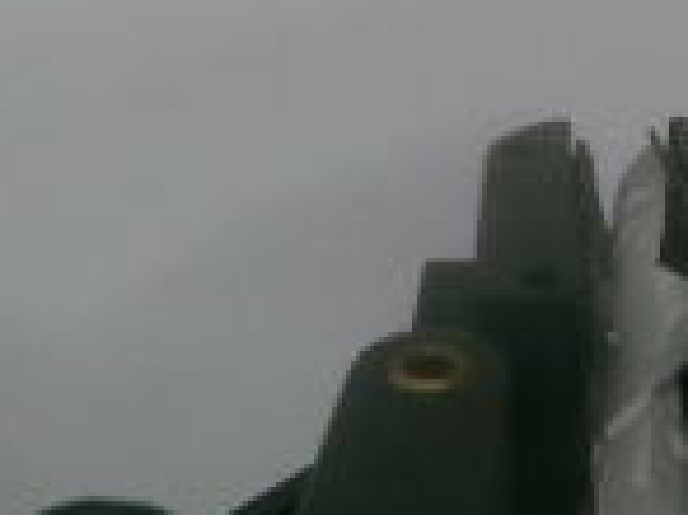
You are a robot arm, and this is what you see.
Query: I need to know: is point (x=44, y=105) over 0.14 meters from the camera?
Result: Yes.
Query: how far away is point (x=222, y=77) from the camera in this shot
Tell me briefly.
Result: Approximately 0.184 meters.
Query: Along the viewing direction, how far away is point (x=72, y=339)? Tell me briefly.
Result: Its depth is about 0.166 meters.
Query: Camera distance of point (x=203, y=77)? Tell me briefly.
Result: 0.184 meters or so.
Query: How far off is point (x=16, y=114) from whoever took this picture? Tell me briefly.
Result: Depth: 0.187 meters.
